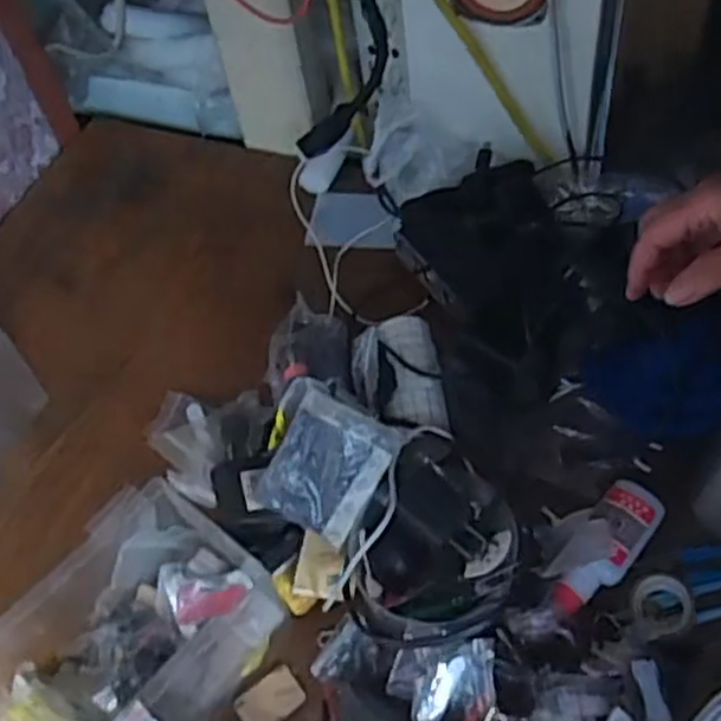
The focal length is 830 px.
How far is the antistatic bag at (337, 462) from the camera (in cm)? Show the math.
Edge pixels: (355, 406), (289, 521)
Physical span ≈ 8.1 cm
Apparent span = √((355 - 289)² + (521 - 406)²) = 133 px
Depth = focal length · physical span / apparent span = 830 · 8.1 / 133 = 50.5 cm
